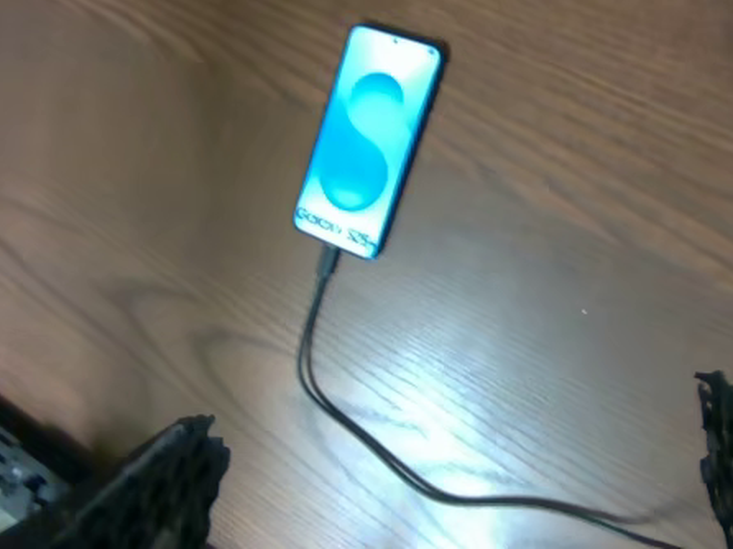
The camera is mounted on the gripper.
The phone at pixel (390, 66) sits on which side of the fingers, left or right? Left, I think.
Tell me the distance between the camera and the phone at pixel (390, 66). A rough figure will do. The phone at pixel (390, 66) sits about 0.37 m away.
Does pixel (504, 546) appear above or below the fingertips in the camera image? In the camera image, pixel (504, 546) is below the fingertips.
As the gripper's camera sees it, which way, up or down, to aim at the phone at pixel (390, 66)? Move the hand up.
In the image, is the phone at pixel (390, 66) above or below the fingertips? The phone at pixel (390, 66) appears above the fingertips in the image.
